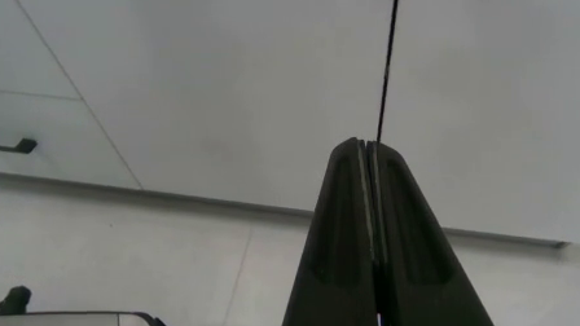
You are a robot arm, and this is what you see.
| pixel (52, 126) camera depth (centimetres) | 65.0 |
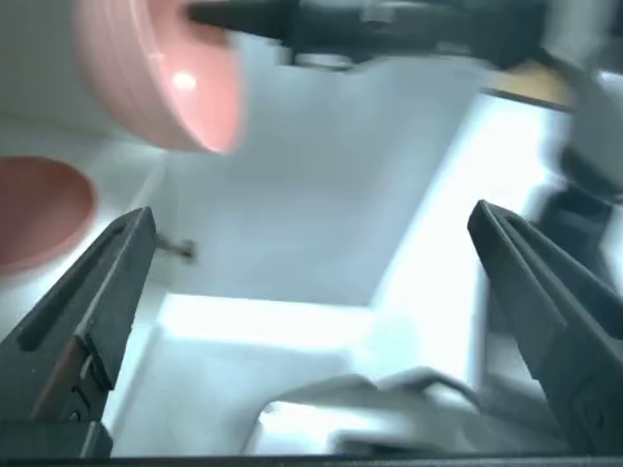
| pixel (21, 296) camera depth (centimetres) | 33.9 |
